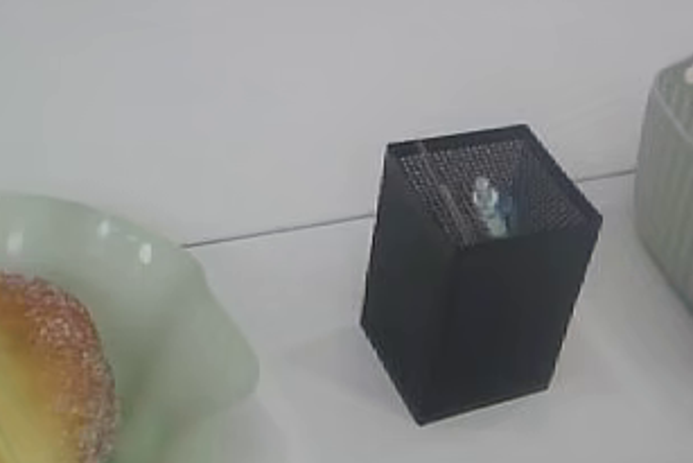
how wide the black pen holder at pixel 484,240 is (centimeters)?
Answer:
9cm.
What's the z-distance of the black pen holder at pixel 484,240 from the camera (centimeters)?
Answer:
44cm.
